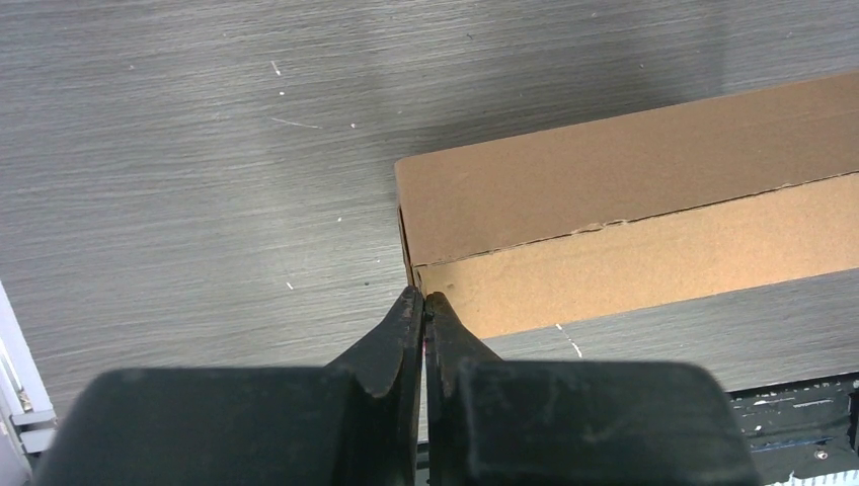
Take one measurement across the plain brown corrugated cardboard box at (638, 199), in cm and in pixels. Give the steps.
Actual size ≈ 8.4 cm
Opposite edges: (622, 116), (658, 303)
Size in pixels = √((658 − 622)² + (303 − 116)²) = 190 px
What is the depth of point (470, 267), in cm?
16.5
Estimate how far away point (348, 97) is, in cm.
32.5
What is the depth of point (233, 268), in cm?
35.2
